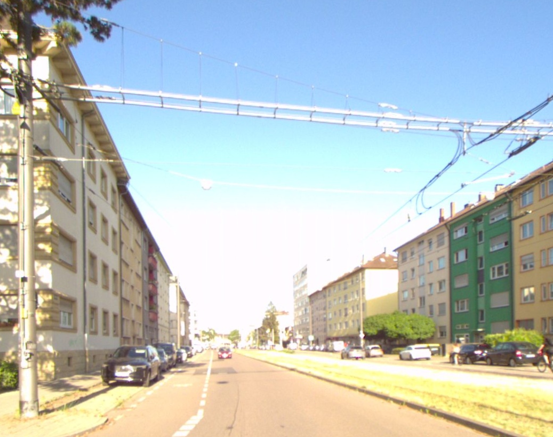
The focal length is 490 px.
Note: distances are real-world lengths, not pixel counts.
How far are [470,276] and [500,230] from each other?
6.56 metres

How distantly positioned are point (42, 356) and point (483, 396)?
1804 cm

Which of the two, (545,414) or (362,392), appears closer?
(545,414)

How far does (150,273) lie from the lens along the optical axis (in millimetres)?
54438

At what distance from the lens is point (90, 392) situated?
55.3ft

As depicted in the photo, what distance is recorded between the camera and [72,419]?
10.5 m

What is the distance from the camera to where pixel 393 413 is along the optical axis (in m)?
9.38

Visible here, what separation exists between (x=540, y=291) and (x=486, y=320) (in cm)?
942

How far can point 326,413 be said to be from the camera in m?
9.56

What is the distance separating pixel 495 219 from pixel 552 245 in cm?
878

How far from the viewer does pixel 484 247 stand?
2073 inches

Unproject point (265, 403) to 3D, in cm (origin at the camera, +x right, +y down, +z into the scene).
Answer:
(-34, 523, 1312)

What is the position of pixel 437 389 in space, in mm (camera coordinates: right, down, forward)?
(4156, 4386, 12087)

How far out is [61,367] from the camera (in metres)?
21.0

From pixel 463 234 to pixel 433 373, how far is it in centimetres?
4219

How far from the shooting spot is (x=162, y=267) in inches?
2760

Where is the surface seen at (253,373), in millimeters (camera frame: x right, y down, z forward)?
(-1379, 8525, 25892)

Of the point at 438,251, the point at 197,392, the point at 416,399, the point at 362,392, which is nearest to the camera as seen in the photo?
the point at 416,399

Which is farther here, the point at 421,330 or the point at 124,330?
the point at 421,330

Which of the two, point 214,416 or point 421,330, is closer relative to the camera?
point 214,416

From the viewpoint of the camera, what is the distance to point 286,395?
1302 cm

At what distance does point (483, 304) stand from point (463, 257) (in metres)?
6.13

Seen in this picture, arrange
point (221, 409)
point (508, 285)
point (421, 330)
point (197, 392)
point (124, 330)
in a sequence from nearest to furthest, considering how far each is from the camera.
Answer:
point (221, 409) < point (197, 392) < point (124, 330) < point (508, 285) < point (421, 330)
